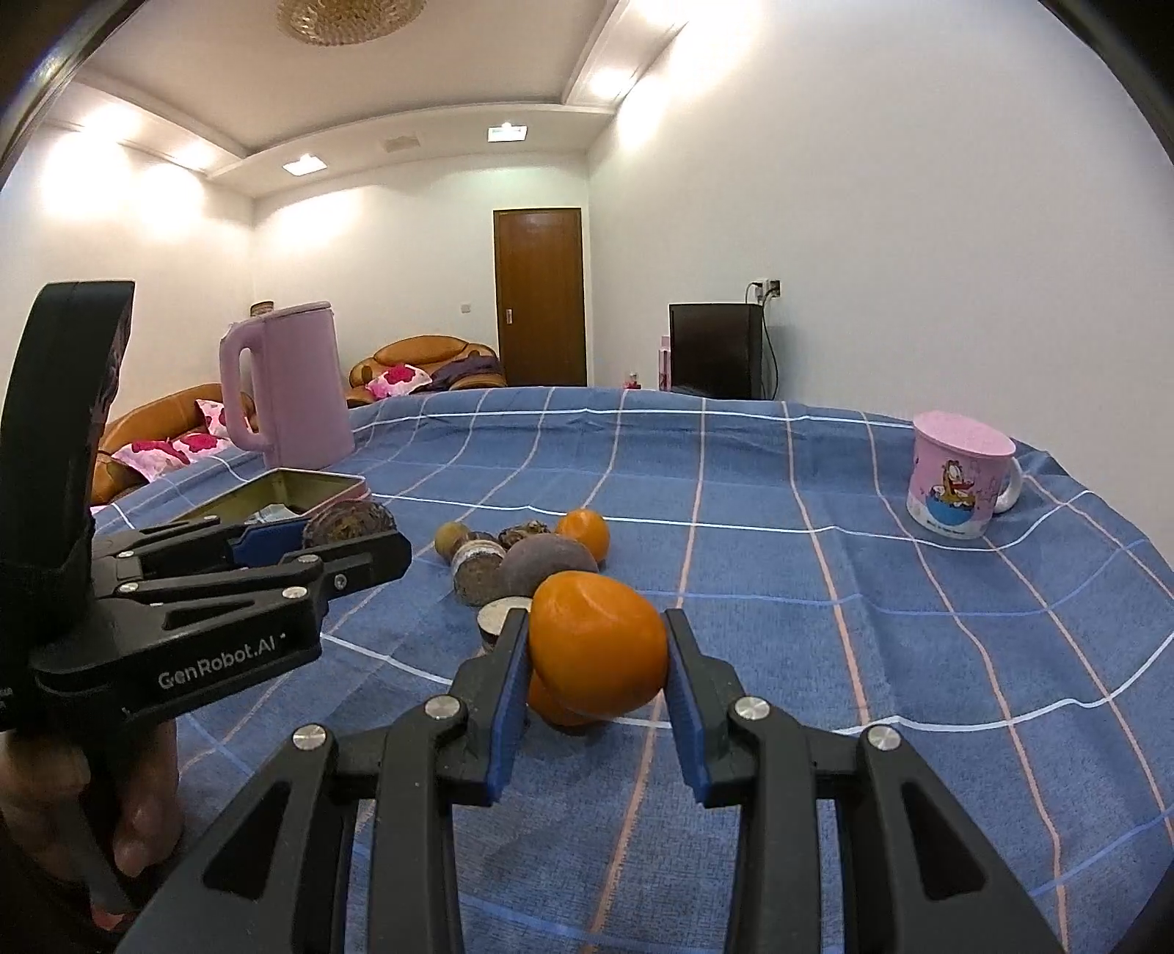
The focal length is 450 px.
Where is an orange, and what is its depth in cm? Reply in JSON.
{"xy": [596, 637], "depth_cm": 9.7}
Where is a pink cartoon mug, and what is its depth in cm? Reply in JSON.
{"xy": [963, 461], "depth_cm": 26.1}
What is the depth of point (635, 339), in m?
3.215
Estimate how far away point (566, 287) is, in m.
4.205
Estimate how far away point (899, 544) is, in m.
0.281
